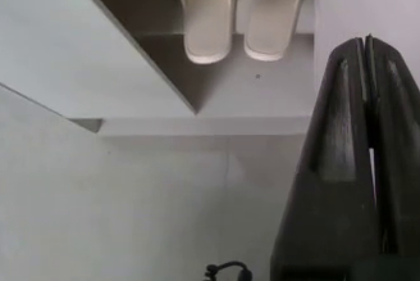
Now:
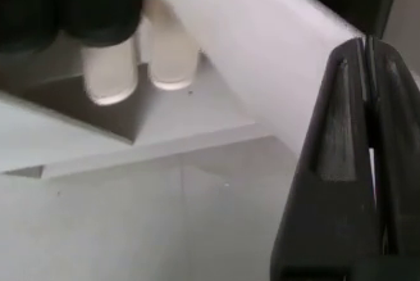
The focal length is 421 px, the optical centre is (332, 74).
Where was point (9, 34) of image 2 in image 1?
out of view
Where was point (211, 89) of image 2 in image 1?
[277, 77]
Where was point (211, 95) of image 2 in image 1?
[276, 83]
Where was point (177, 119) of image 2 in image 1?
[240, 100]
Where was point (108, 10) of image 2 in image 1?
out of view
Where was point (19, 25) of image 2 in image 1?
out of view
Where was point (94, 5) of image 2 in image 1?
out of view
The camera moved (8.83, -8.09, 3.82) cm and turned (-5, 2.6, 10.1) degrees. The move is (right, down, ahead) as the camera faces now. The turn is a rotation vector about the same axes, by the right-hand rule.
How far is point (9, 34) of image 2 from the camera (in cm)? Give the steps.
Same point in image 1: out of view, so can't triangulate
Estimated depth ≈ 38.7 cm
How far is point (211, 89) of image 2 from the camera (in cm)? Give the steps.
Same point in image 1: (277, 77)
Lens distortion: small
Corrected for the turn = (277, 77) rotated by (5, -2.6, -10.1) degrees = (256, 52)
Disparity in x = 256 − 211 = 45 px
Pixels from centre = 256 − 332 = -76 px
Depth = (focal length × move right − pixels from centre × move ahead) ÷ disparity = (421 × 8.83 − (-76) × 3.82) ÷ 45 = (3717.43 − (-290.32)) ÷ 45 = 4007.75 ÷ 45 = 89.1 cm
